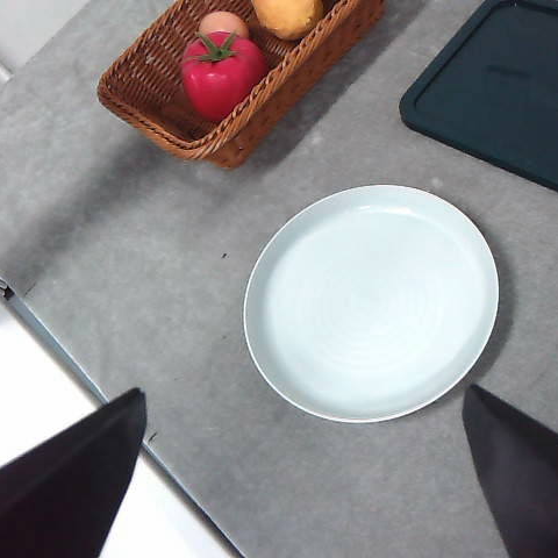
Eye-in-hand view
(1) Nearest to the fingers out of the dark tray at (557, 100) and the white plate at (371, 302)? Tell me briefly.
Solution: closer: the white plate
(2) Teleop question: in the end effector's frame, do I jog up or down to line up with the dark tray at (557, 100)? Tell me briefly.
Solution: Shift up.
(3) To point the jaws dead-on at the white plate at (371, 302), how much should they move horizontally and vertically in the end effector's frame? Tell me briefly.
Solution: It's 0.049 m right and 0.086 m down.
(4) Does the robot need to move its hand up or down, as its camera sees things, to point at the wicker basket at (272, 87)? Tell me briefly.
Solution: Up in the wrist-cam view.
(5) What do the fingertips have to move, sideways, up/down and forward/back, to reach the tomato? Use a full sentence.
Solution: The fingertips need to go 0.073 m left, 0.073 m up and 0.395 m forward.
